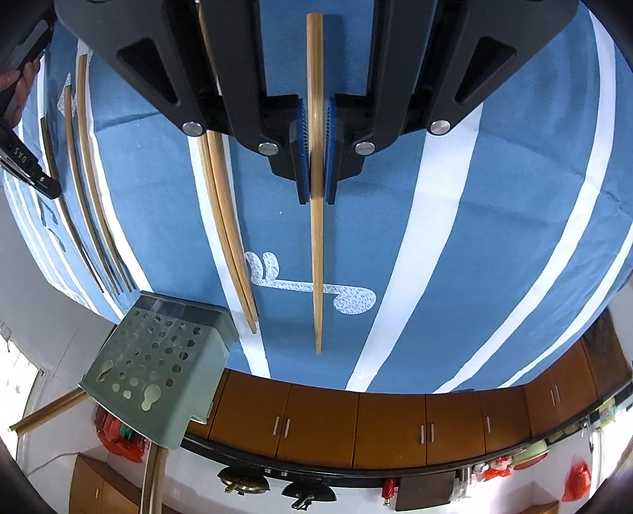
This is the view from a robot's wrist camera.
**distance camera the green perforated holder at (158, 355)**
Approximately 0.173 m.

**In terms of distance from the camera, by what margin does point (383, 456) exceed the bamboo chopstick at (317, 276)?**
Approximately 0.708 m.

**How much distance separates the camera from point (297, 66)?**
Approximately 0.090 m.

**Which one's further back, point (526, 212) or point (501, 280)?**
Point (501, 280).

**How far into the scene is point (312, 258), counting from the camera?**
Approximately 0.160 m.

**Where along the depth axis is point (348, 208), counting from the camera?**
Approximately 0.137 m.

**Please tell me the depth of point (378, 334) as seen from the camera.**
Approximately 0.208 m.

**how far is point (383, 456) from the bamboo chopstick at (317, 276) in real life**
Approximately 1.251 m.

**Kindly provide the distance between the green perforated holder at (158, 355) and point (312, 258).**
Approximately 0.167 m.

